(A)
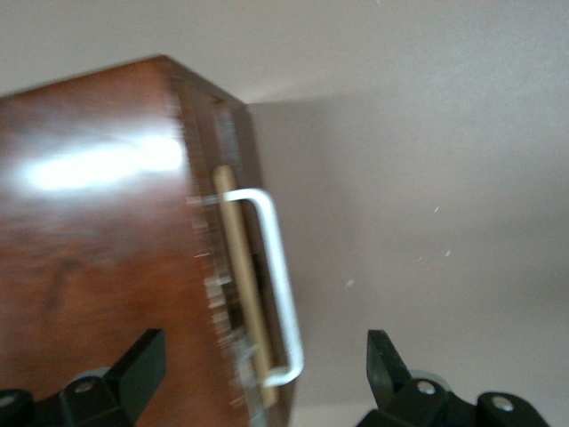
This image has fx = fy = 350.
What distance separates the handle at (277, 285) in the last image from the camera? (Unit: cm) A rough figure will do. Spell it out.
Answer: twenty-nine centimetres
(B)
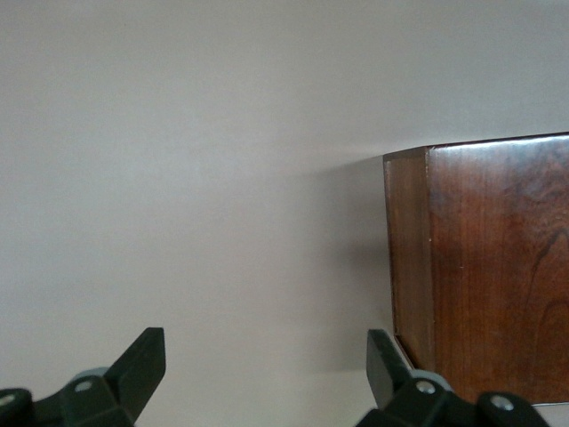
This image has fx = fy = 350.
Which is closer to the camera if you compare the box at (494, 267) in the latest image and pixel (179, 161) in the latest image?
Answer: the box at (494, 267) in the latest image
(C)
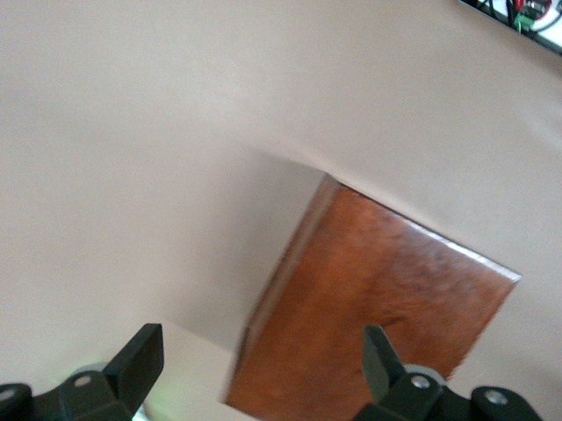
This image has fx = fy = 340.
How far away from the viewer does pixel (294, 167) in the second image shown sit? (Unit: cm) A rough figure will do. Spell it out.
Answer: sixty-two centimetres
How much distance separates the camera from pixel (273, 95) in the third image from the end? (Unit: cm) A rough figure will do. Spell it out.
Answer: forty centimetres
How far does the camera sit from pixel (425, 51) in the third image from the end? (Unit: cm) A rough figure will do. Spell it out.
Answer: thirty-seven centimetres
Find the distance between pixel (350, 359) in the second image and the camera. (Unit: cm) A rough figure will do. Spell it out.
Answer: sixty-six centimetres
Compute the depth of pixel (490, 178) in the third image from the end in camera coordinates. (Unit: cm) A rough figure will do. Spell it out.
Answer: thirty-nine centimetres
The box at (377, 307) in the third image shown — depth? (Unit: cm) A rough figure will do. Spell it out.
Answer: forty-three centimetres
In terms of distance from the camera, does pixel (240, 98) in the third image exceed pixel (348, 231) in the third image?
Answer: yes
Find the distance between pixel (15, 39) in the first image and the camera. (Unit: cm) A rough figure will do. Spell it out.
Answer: forty-three centimetres
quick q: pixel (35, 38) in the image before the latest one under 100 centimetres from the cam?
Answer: yes
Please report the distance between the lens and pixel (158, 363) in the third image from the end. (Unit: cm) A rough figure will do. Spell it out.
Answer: fourteen centimetres
